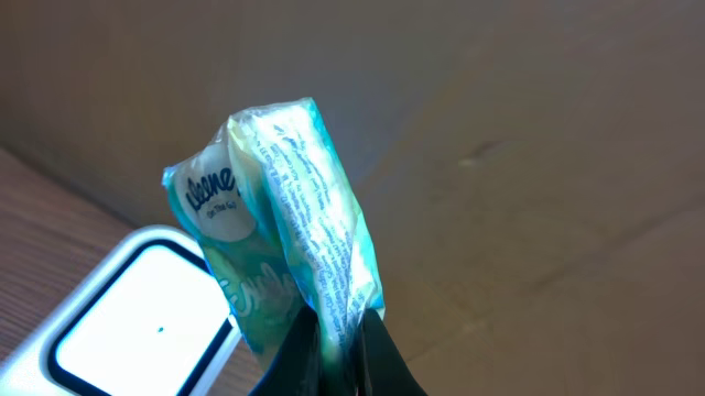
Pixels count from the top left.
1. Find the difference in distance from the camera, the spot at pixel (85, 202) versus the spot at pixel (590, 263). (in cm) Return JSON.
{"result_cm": 7.6}
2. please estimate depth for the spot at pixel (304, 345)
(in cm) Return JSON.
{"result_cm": 7.2}
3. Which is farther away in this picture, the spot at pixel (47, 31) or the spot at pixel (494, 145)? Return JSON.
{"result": "spot at pixel (47, 31)"}
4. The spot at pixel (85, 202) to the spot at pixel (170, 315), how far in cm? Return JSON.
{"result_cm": 16.3}
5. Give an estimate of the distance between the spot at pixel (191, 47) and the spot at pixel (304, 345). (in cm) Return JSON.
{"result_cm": 20.0}
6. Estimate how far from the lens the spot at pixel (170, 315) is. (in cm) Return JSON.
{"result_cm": 20.2}
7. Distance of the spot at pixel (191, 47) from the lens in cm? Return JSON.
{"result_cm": 20.9}
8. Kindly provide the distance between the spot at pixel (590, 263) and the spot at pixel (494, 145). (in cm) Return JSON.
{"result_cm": 10.2}
